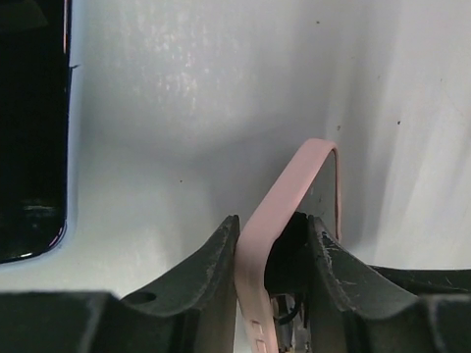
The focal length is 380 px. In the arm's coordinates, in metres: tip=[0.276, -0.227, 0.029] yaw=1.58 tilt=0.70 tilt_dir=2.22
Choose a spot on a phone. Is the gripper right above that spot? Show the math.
Phone: pixel (305, 188)
Going straight down, the gripper lands at: (274, 225)
Offset right in the picture ≈ 0.008 m
Offset up in the picture ≈ 0.018 m
Picture right, in the arm's axes = (cos(yaw), sin(yaw)) = (cos(1.58), sin(1.58)) = (-0.009, 1.000)
Picture up, in the arm's axes = (-sin(yaw), cos(yaw)) = (-1.000, -0.009)
Move = offset right · picture right + offset up · picture up = 0.008 · (-0.009, 1.000) + 0.018 · (-1.000, -0.009) = (-0.018, 0.008) m
Target = tip + move = (0.276, -0.227) + (-0.018, 0.008) = (0.258, -0.219) m
Length of the move = √((-0.018)² + 0.008²) = 0.01970 m
Lined up (within 0.02 m)? 0.01970 < 0.02, so yes
